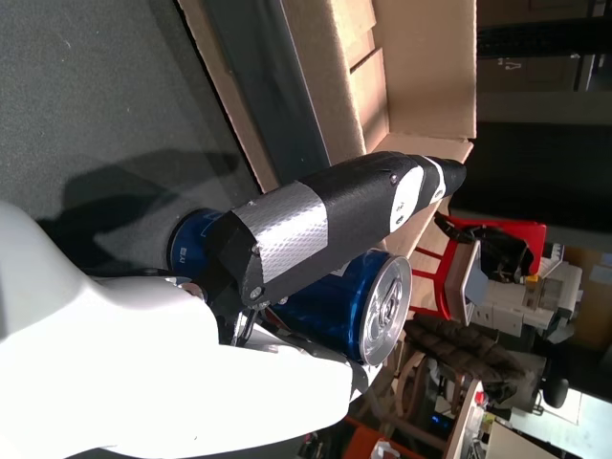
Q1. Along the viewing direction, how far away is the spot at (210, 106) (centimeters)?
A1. about 22.6 cm

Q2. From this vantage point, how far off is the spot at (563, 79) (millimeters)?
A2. about 2104 mm

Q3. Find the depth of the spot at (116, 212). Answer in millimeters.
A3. about 191 mm

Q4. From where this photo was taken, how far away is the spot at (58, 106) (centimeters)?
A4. about 16.1 cm

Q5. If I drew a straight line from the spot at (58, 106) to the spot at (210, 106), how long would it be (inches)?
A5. about 3.3 in

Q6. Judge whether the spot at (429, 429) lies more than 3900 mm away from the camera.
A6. no

